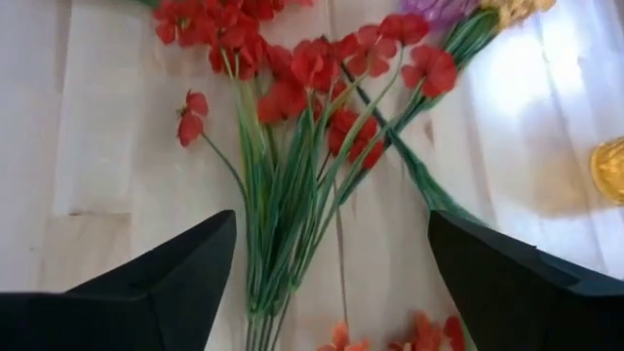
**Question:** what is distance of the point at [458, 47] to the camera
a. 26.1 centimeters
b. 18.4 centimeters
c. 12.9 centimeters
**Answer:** a.

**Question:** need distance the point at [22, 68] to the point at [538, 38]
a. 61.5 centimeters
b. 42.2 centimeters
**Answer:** b.

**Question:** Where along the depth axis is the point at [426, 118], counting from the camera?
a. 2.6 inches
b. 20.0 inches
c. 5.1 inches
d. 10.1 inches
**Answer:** d.

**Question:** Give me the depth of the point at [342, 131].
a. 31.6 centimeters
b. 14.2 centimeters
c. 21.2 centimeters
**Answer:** c.

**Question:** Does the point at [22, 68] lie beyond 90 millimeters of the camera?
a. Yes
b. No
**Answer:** a.

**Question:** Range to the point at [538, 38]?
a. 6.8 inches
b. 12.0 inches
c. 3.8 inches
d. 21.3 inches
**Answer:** b.

